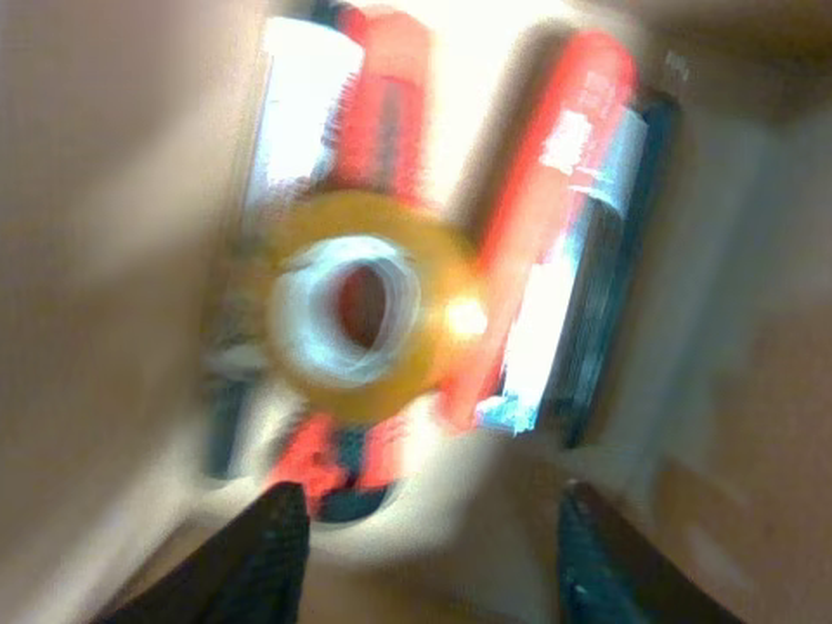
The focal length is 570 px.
[request] how far is the container at x=23, y=260 off the gripper line vertically in the hand cam
[reply] 1.0 cm up
[request] What's the approach-axis offset to the container at x=23, y=260 from the fingertips?
[a] 9.4 cm
[b] 66.3 cm
[c] 34.5 cm
[d] 18.0 cm
[reply] [a] 9.4 cm
[request] Sideways adjustment for the container at x=23, y=260?
[a] 12.6 cm to the left
[b] 12.6 cm to the right
[reply] [a] 12.6 cm to the left
